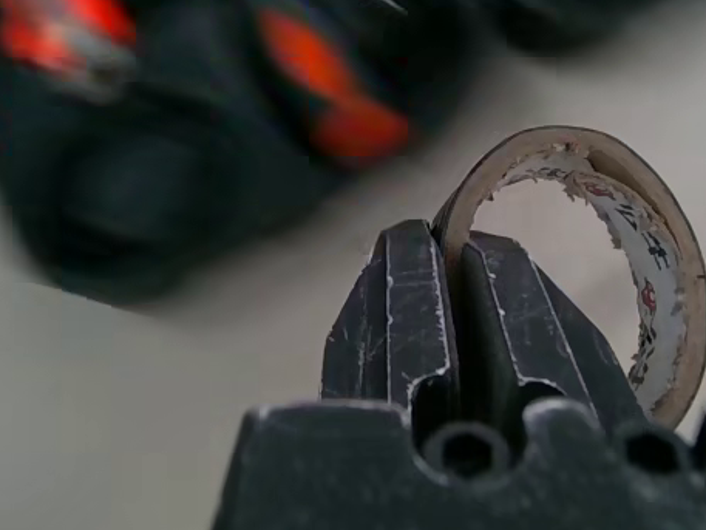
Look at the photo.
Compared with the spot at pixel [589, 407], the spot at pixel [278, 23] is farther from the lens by 0.111 metres.
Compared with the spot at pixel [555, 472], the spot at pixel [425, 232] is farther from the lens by 0.038 metres.
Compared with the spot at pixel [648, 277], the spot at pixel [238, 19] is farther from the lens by 0.053 metres.
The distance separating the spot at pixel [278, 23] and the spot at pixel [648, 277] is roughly 0.119 metres.
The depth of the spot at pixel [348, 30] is 0.174 metres.
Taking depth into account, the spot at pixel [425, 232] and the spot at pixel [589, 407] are 0.040 metres apart.
